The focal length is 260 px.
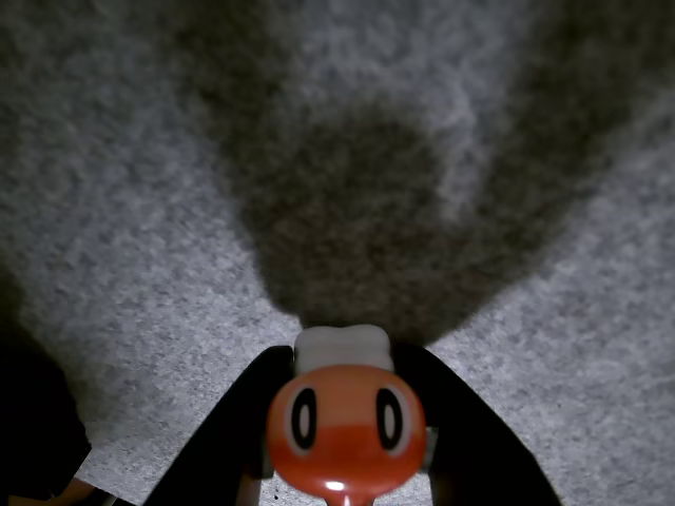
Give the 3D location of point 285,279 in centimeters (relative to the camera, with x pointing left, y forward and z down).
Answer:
(1.5, 8.9, 0.9)

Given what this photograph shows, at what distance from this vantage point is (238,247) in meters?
0.084

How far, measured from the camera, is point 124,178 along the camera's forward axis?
7.5 centimetres

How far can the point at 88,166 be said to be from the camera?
0.241 ft

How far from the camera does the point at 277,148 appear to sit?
0.067 metres

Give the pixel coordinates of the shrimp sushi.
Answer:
(347, 427)

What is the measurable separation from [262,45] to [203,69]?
1.5cm

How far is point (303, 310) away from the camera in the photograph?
0.096 metres

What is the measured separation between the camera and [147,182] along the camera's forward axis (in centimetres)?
7.5

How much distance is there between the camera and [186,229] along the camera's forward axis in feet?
0.268

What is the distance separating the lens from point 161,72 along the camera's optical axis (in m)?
0.060

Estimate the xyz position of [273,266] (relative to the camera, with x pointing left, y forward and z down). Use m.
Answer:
(0.019, 0.087, 0.005)

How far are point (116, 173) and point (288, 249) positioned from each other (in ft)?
0.175
